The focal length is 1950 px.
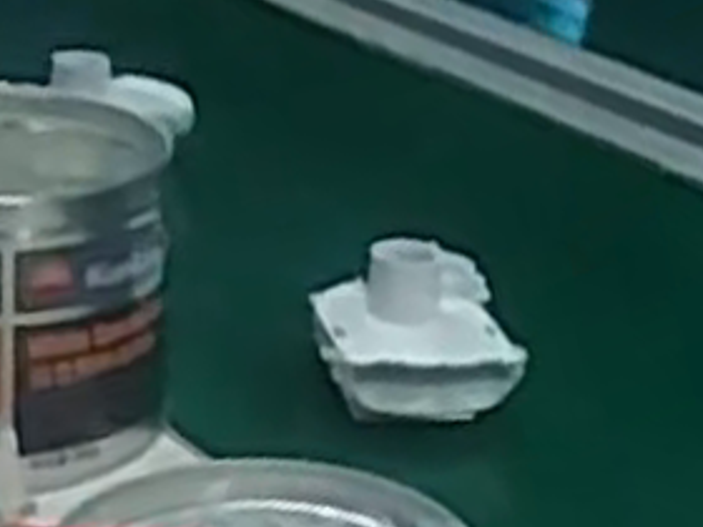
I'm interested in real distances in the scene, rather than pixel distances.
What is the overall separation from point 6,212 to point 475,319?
22.1 cm

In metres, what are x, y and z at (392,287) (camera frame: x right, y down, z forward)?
(0.015, 0.009, 0.727)

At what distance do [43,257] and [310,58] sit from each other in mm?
756

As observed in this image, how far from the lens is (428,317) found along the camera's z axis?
29.02 inches

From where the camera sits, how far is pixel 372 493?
0.622 m

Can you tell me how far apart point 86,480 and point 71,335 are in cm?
4.9

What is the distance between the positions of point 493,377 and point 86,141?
6.77 inches

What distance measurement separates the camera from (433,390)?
0.696 metres

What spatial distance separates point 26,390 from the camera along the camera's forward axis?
2.060ft

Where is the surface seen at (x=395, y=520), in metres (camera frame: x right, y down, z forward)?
(0.014, 0.081, 0.616)

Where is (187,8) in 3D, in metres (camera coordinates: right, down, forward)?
(-0.113, -0.176, 1.355)

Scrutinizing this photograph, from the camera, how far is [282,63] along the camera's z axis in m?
1.367

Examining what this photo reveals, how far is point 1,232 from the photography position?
1.969ft

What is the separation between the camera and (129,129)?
2.338ft

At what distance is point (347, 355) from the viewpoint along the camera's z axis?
69.9cm

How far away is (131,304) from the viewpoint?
642 millimetres

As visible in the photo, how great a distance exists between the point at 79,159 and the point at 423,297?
0.138 metres

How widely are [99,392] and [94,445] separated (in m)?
0.018
